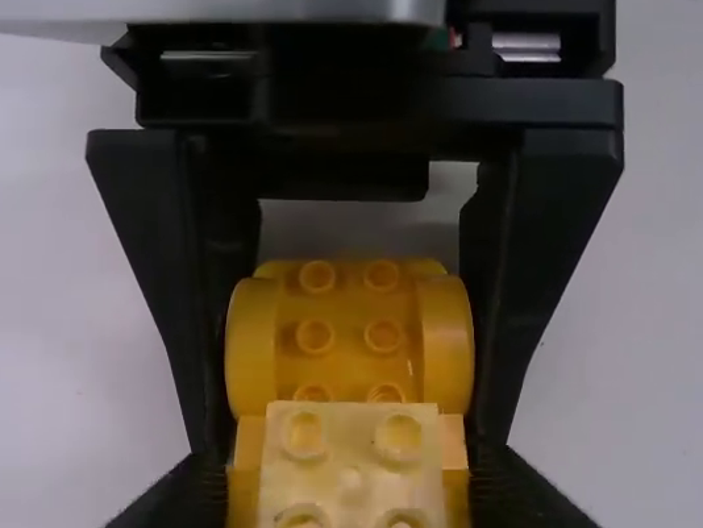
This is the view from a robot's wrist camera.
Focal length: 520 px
Prompt: whats the distance to the paler block near [350, 494] from the gripper fingers
Give it in millimeters.
Response: 6 mm

